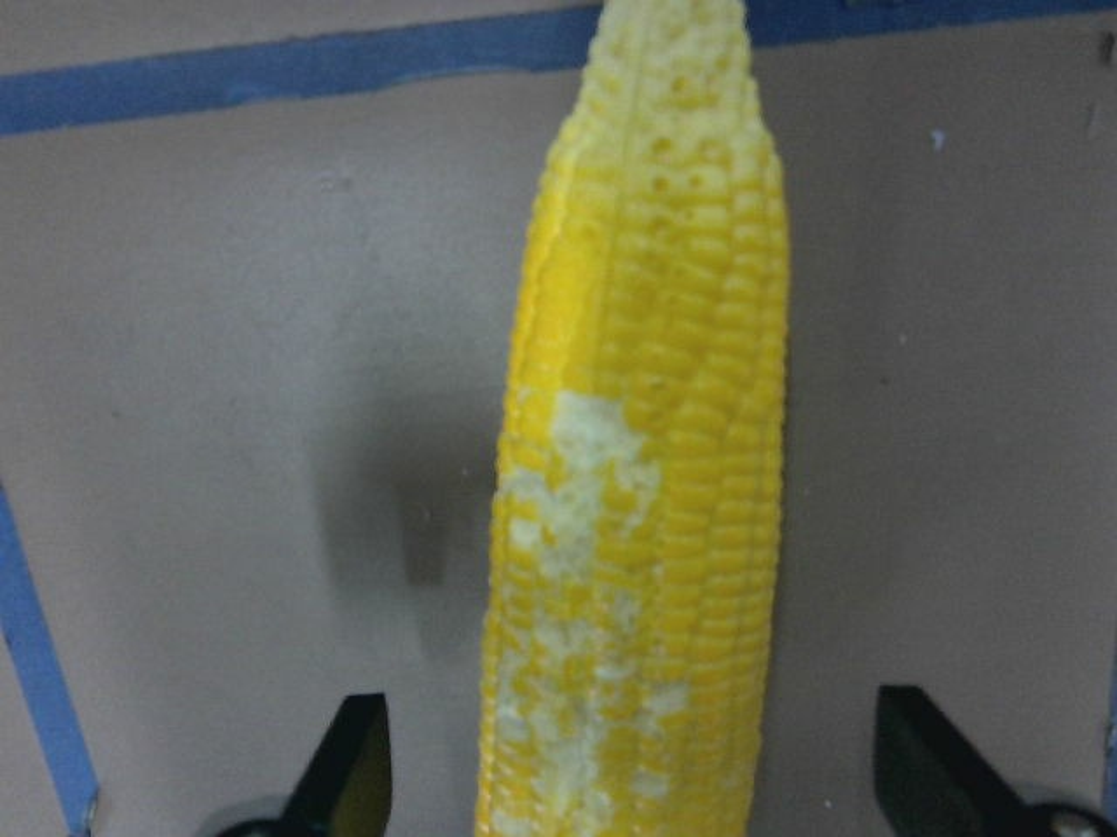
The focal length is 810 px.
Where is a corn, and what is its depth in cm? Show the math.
Location: (637, 501)
Edge pixels: (504, 410), (781, 431)
Span in pixels = sqrt((781 - 504)**2 + (431 - 410)**2) = 278 px
True span ~ 4.4 cm
Depth = focal length * true span / span in pixels = 810 * 4.4 / 278 = 12.8 cm
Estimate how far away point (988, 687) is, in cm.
18.2
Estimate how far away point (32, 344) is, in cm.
15.6
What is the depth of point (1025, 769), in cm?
18.9
